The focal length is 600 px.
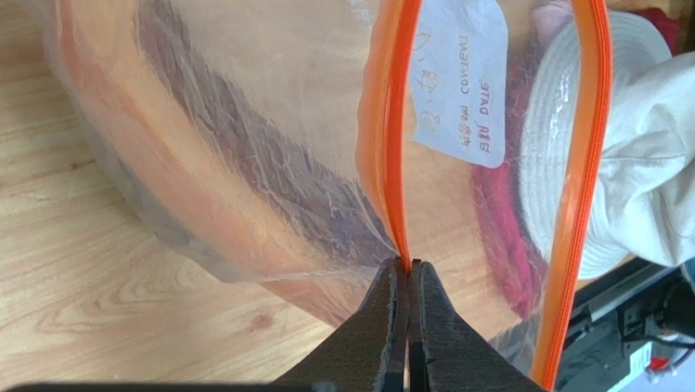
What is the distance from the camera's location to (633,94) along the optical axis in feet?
1.45

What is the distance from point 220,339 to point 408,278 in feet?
1.00

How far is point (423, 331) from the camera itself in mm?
98

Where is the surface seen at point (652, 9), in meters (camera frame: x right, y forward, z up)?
(0.307, 0.574, 0.187)

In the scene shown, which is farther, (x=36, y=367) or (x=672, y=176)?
(x=672, y=176)

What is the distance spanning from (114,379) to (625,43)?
457 mm

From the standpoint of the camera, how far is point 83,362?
14.50 inches

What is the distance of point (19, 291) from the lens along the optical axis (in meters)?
0.34

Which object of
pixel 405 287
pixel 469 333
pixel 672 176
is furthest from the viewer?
pixel 672 176

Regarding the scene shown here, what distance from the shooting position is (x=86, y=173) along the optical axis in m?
0.35

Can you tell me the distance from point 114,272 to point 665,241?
428 mm

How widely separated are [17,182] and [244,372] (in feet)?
0.62

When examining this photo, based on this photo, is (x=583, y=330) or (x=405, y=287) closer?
(x=405, y=287)

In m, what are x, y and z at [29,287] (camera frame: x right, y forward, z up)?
(-0.171, 0.344, -0.050)

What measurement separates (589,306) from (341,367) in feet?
2.01

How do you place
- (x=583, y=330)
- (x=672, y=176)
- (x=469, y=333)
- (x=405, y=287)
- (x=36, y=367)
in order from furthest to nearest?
1. (x=583, y=330)
2. (x=672, y=176)
3. (x=36, y=367)
4. (x=405, y=287)
5. (x=469, y=333)

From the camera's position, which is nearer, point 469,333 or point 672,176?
point 469,333

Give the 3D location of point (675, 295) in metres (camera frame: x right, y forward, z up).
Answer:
(0.399, 0.692, -0.122)

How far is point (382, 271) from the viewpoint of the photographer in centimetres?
13.5

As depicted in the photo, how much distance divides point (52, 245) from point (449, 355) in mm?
311

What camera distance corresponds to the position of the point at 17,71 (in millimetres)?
319

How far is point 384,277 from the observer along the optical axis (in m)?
0.13

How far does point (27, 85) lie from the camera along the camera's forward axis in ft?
1.06
